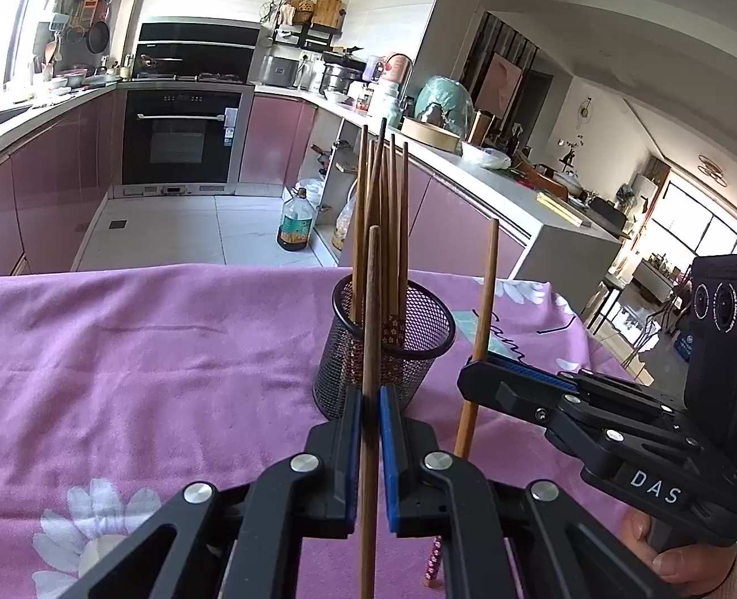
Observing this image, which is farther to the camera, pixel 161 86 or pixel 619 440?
pixel 161 86

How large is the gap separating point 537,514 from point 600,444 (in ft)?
0.16

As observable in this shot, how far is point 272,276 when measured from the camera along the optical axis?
0.36m

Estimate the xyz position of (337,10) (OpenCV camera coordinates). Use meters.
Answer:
(-0.246, -2.333, 2.059)

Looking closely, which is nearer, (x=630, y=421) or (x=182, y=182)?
(x=630, y=421)

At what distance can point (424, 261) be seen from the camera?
1093mm

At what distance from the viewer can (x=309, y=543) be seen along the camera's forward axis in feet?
0.57

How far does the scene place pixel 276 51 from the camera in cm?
213.3

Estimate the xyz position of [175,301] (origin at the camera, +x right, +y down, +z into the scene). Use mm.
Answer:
(-187, 1, 299)

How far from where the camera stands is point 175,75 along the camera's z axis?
163.6 centimetres

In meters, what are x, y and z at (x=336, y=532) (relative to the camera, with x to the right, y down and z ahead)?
(-0.007, 0.053, 0.066)

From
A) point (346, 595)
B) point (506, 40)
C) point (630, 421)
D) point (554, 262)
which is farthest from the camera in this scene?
point (506, 40)

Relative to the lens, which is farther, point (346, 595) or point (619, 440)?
point (346, 595)

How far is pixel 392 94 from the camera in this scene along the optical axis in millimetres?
1563

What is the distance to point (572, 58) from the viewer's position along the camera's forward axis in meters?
2.97

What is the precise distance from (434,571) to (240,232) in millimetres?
1989

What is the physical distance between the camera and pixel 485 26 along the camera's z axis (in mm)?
2685

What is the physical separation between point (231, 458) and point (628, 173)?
7.01 meters

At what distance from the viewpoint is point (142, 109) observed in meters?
1.57

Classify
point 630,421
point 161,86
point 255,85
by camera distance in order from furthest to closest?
point 255,85 → point 161,86 → point 630,421

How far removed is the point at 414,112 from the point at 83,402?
71.63 inches

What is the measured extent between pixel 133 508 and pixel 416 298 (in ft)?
0.86

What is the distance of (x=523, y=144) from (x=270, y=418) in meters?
3.21
